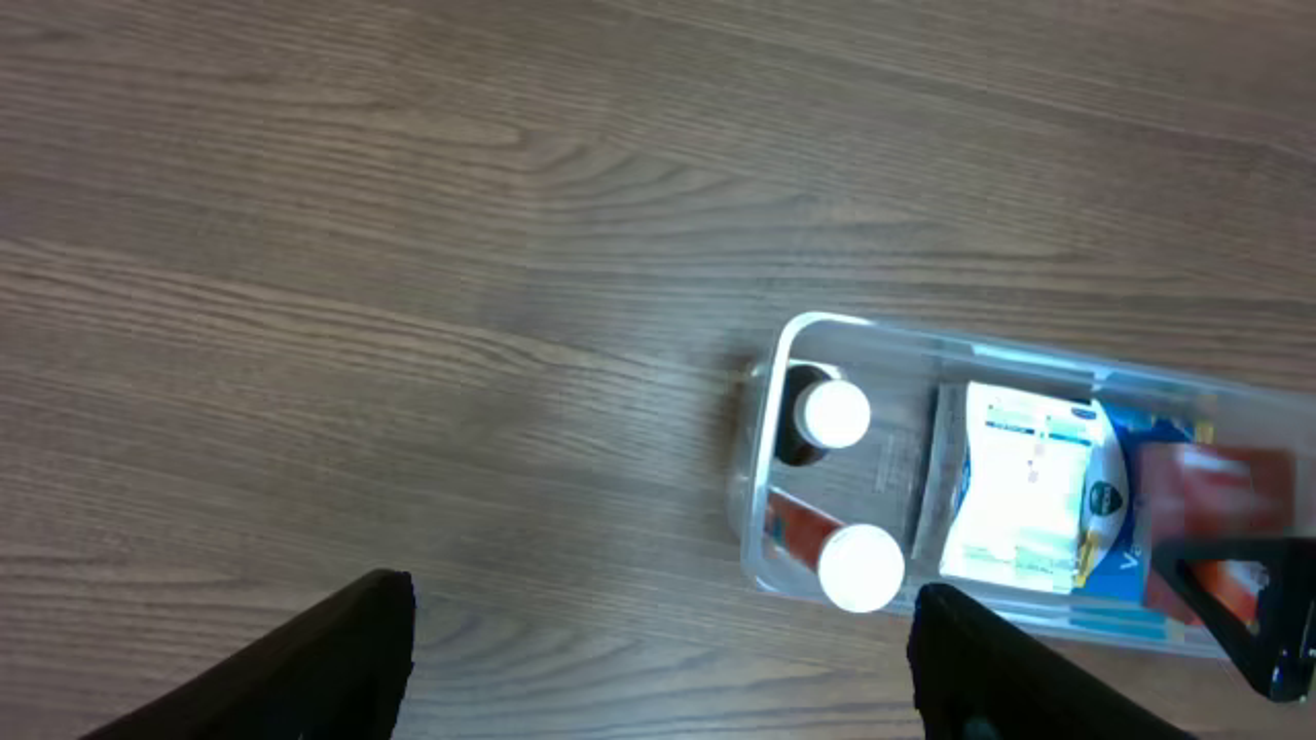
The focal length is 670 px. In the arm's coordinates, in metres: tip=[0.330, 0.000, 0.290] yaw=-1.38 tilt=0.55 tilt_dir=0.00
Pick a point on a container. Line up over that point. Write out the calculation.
Container: at (860, 482)
Spot straight below the gripper: (599, 469)
Gap right in the image ≈ 0.159 m
Gap up in the image ≈ -0.007 m
Image right, in the arm's axes = (cos(yaw), sin(yaw)) = (cos(-1.38), sin(-1.38)) = (0.190, -0.982)
Image up, in the arm's axes = (-sin(yaw), cos(yaw)) = (0.982, 0.190)
Move = gap right * image right + gap up * image up = 0.159 * (0.190, -0.982) + (-0.007) * (0.982, 0.190) = (0.023, -0.157) m
Target = tip + move = (0.330, 0.000) + (0.023, -0.157) = (0.353, -0.157) m
Distance to move = sqrt(0.023^2 + (-0.157)^2) = 0.159 m
Lined up already (within 0.02 m)? 0.159 >= 0.02, so no
